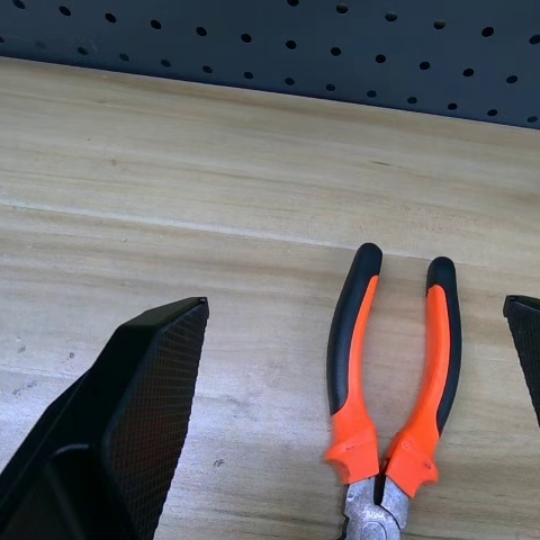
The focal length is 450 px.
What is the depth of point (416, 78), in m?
0.28
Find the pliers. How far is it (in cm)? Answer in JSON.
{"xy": [378, 495], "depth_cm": 16.2}
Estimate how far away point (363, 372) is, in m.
0.20
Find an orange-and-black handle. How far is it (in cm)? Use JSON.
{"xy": [353, 452], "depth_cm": 16.7}
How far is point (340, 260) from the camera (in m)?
0.23
